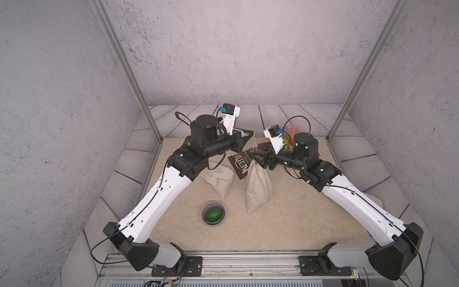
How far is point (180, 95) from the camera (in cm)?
103.6
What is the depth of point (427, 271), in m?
0.646
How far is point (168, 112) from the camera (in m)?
1.121
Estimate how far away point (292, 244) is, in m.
0.806
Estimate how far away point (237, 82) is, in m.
0.980
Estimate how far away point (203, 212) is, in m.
0.846
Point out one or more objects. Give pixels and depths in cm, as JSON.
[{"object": "aluminium base rail", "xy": [257, 264], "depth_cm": 75.8}]
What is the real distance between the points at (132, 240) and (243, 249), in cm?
54.2
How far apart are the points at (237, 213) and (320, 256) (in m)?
0.387
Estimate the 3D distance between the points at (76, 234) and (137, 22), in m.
0.857
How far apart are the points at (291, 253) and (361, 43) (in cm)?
100.8
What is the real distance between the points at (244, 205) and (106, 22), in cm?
101.4
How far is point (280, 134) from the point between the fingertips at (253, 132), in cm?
9.2
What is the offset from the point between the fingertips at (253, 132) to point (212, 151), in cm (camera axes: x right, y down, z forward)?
-12.8, 6.3, -10.6
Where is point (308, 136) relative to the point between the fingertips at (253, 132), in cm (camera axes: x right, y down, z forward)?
15.5, 2.2, -8.7
